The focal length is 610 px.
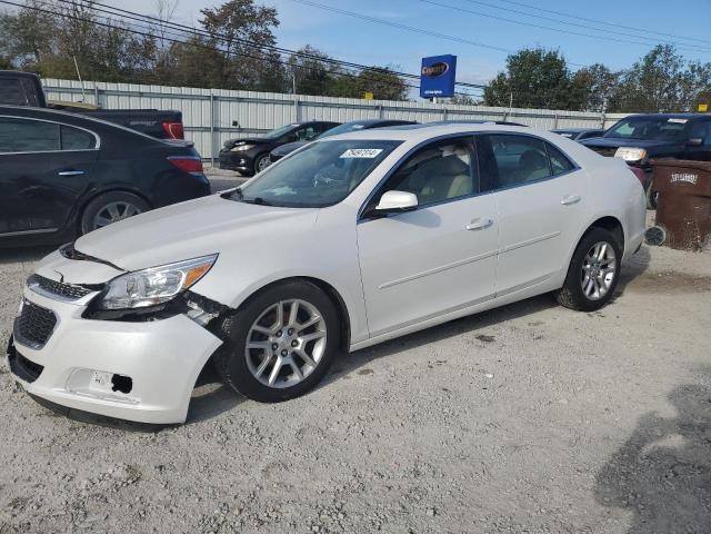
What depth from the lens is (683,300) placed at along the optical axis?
5.71m

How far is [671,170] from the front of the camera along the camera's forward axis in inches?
303

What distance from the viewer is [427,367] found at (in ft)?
13.2

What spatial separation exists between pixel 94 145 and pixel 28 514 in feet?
15.3

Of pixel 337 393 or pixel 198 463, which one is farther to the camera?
pixel 337 393

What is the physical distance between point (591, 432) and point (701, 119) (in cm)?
1001

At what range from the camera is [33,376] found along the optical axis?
124 inches

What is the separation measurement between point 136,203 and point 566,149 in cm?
438

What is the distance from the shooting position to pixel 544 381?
386cm

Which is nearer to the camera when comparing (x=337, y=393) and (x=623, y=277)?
(x=337, y=393)

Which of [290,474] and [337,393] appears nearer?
[290,474]

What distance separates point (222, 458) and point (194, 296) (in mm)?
814

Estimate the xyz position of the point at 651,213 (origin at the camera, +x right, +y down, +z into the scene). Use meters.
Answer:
(5.31, -0.97, 10.86)

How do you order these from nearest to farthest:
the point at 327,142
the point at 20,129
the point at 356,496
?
the point at 356,496
the point at 327,142
the point at 20,129

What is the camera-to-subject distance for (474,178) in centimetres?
435

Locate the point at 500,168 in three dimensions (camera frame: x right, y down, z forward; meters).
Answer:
(1.08, -0.73, 4.51)

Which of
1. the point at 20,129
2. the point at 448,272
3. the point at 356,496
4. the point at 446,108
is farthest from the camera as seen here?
the point at 446,108

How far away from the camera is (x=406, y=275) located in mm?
3844

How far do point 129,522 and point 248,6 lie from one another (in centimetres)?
4593

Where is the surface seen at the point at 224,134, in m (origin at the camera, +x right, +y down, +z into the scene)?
(-4.36, -4.44, 20.25)

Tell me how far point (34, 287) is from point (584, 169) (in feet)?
13.6

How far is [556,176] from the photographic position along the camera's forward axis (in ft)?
15.9

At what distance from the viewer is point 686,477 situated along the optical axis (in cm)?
281
